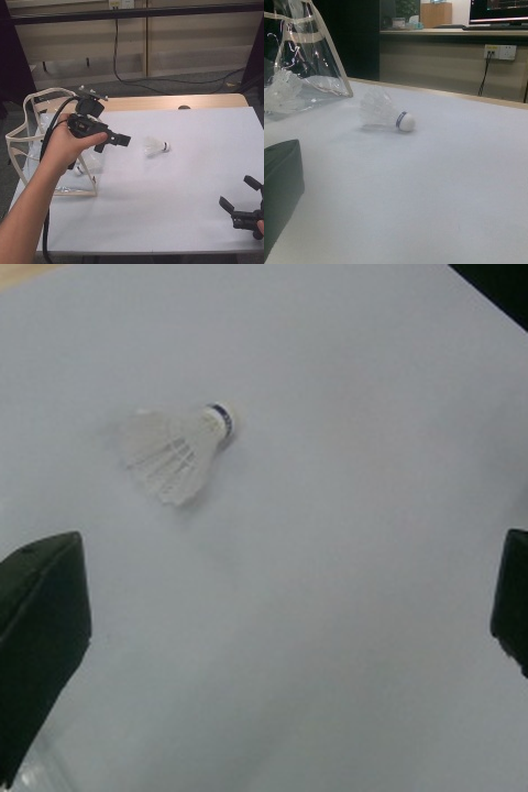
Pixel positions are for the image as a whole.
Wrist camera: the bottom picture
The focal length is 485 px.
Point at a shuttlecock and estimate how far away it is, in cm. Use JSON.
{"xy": [177, 447], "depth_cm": 33.6}
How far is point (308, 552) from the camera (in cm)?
33.2
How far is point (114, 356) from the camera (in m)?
0.354
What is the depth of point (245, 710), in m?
0.282
